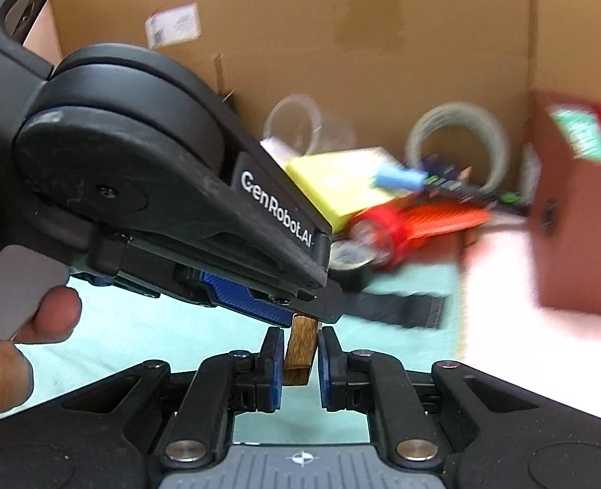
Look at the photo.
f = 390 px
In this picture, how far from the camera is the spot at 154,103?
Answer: 6.1 centimetres.
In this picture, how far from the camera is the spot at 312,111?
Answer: 41.6 centimetres.
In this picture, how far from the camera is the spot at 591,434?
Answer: 5.1 centimetres.
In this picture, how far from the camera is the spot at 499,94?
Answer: 34.5 centimetres.
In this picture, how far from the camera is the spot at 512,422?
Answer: 6.0 centimetres.
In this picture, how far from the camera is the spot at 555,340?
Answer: 19.8 centimetres.
